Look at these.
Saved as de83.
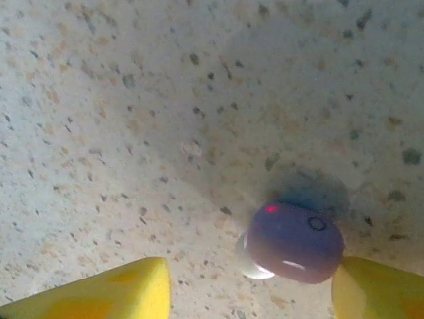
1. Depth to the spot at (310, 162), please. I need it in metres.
0.081 m
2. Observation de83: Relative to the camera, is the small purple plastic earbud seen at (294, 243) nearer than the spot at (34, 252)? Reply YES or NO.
YES
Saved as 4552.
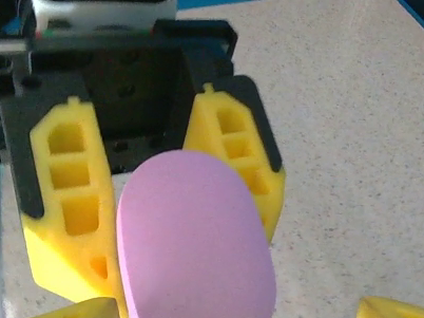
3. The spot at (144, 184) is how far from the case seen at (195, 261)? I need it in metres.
0.026 m
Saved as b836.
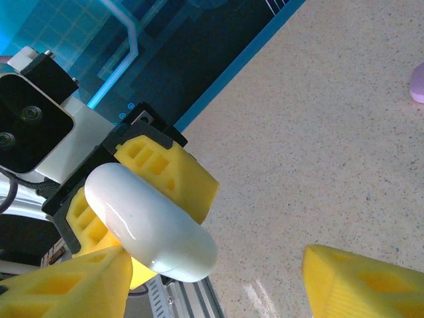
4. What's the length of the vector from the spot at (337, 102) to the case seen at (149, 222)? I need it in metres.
0.461 m
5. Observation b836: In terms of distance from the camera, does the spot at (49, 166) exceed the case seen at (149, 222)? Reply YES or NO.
YES
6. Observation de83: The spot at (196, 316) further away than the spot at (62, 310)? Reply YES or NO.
YES
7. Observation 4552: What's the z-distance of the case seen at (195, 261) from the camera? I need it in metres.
0.107 m
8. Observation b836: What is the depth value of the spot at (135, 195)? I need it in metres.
0.089 m
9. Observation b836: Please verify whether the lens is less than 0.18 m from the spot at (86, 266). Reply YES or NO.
YES
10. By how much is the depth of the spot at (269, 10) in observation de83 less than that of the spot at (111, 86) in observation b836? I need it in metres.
0.592 m
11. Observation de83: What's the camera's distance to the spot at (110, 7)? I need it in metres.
0.078 m
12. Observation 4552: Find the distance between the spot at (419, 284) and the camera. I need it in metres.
0.432 m
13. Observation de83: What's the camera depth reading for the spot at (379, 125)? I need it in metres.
0.070 m
